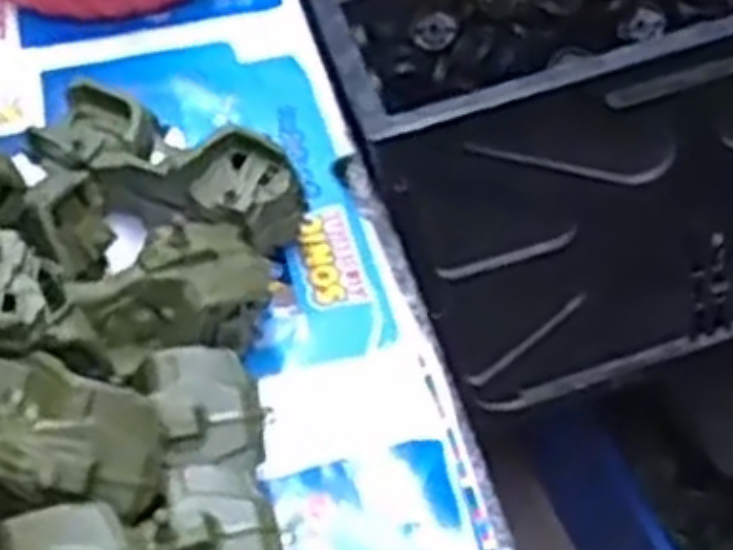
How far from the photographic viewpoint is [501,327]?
0.991 meters

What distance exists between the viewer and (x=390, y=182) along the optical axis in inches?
34.05

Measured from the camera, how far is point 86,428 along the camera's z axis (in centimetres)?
60.2

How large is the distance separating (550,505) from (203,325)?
751 mm

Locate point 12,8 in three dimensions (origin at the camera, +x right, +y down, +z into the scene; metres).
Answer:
(-0.276, -0.208, 1.047)

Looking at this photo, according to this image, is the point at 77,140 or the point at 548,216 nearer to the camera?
the point at 77,140

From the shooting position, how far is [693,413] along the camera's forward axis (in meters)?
1.183

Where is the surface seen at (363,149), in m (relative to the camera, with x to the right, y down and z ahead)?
(-0.002, -0.083, 0.885)

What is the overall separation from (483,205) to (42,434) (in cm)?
39.7

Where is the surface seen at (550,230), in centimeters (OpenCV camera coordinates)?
(12.9, -3.2, 93.2)

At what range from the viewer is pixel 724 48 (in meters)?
0.837

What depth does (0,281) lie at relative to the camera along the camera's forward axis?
64.1cm

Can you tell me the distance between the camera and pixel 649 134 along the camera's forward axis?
0.890 metres

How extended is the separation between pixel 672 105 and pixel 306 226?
253mm

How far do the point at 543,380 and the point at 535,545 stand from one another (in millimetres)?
419

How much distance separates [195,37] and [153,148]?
186 millimetres

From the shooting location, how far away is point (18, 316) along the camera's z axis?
2.093 feet

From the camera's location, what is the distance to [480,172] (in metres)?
0.882

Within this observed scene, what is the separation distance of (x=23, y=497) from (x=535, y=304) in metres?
0.487
